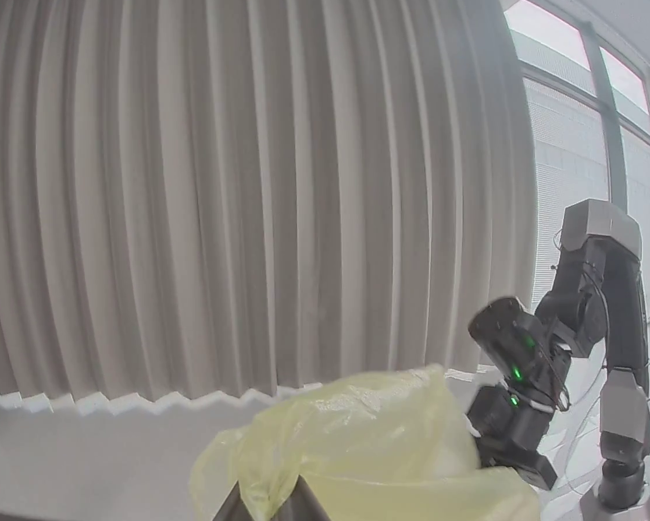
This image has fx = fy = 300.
the spot at pixel (357, 324) camera range: 1490 millimeters
the spot at pixel (67, 157) camera range: 1107 millimeters
the spot at pixel (84, 146) camera range: 1116 millimeters
